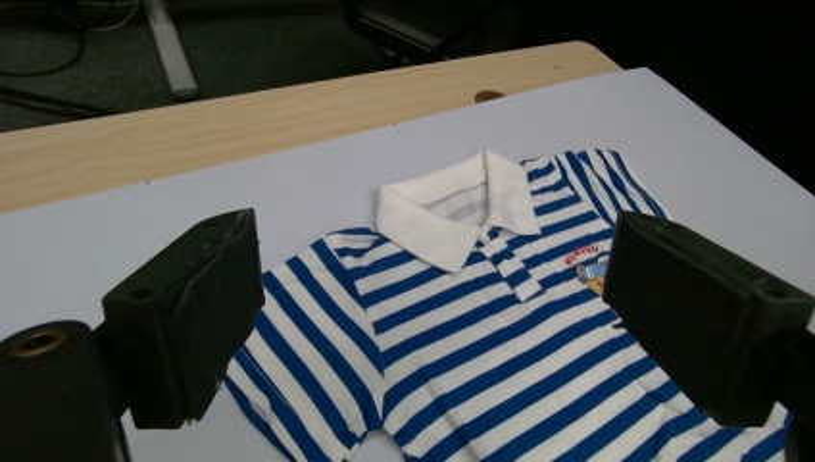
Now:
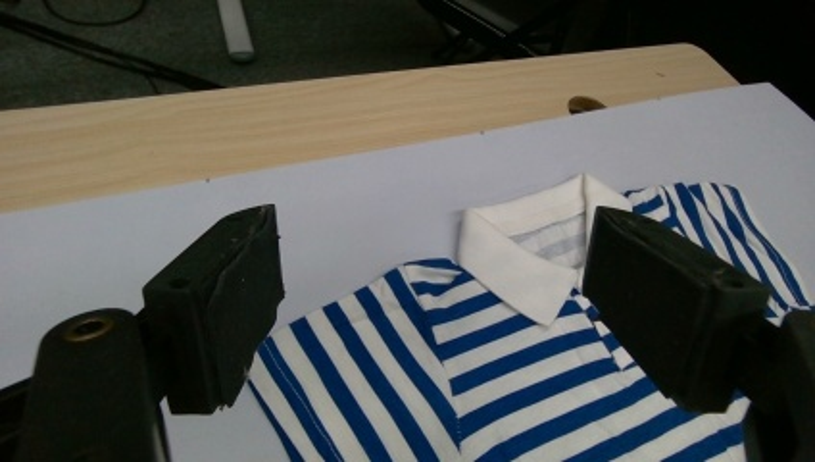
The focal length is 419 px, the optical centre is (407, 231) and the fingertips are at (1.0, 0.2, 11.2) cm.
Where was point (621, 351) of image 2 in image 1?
[524, 287]
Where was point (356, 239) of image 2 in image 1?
[284, 218]
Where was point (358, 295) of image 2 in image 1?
[289, 263]
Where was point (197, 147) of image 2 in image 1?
[136, 158]
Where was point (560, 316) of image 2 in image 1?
[467, 265]
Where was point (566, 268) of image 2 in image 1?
[471, 226]
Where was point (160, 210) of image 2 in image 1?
[103, 211]
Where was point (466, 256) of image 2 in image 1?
[382, 224]
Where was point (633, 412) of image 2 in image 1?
[534, 334]
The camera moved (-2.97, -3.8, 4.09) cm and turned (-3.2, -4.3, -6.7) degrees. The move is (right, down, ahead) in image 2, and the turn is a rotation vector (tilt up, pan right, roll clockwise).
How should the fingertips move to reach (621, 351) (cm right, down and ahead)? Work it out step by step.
Match in image 1: (524, 287)
Lens distortion: small
Corrected for the turn = (524, 287) rotated by (3.2, 4.3, 6.7) degrees = (552, 280)
Disparity in y = 280 - 351 = -71 px
Pixels from centre = 280 - 231 = 49 px
Depth = (focal length * move down - pixels from centre * move ahead) / disparity = (419 * (-3.8) - 49 * 4.09) / (-71) = (-1592.2 - 200.41) / (-71) = -1792.61 / (-71) = 25.2 cm
Right of the camera ≈ 13.0 cm
Down from the camera ≈ 7.3 cm
From the fingertips = (right, down, depth) - fingertips = (13.0, 7.3, 25.2) - (1.0, 0.2, 11.2) = (12.0, 7.1, 14.0) cm
Would closing now pinch that exact spot? no
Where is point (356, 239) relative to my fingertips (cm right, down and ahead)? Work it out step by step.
Match in image 1: (284, 218)
Lens distortion: small
Corrected for the turn = (284, 218) rotated by (3.2, 4.3, 6.7) degrees = (321, 183)
Disparity in y = 183 - 239 = -56 px
Pixels from centre = 183 - 231 = -48 px
Depth = (focal length * move down - pixels from centre * move ahead) / disparity = (419 * (-3.8) - (-48) * 4.09) / (-56) = (-1592.2 - (-196.32)) / (-56) = -1395.88 / (-56) = 24.9 cm
Right of the camera = (x - centre x) * depth / focal length = (356 - 407) * 24.9 / 419 = -3.0 cm
Down from the camera = (y - centre y) * depth / focal length = (239 - 231) * 24.9 / 419 = 0.5 cm
From the fingertips = (right, down, depth) - fingertips = (-3.0, 0.5, 24.9) - (1.0, 0.2, 11.2) = (-4.0, 0.3, 13.7) cm
Would closing now pinch that exact spot? no
